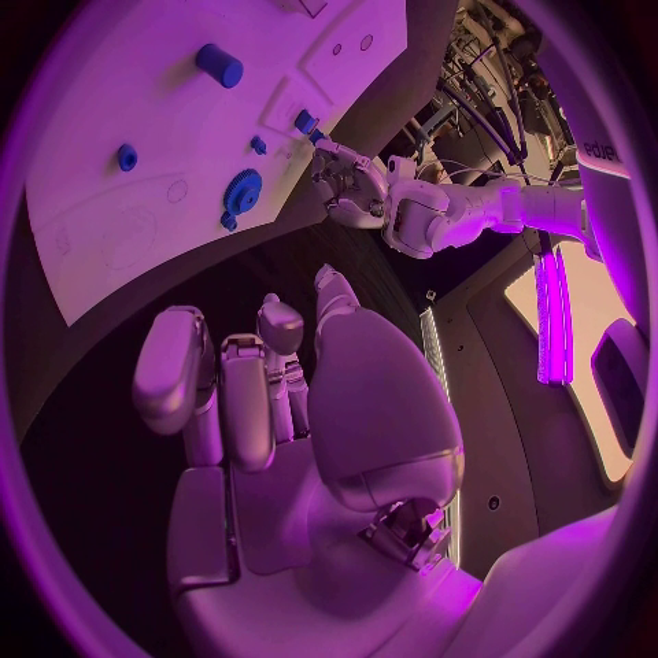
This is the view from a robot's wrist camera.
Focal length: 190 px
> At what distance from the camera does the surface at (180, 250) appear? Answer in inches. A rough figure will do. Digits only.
8
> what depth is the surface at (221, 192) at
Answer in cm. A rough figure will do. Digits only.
19
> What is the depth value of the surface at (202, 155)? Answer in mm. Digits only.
125
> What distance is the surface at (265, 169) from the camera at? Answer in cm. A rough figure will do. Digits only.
22
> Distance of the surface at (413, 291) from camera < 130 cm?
Nope.
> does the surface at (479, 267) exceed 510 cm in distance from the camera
Nope.
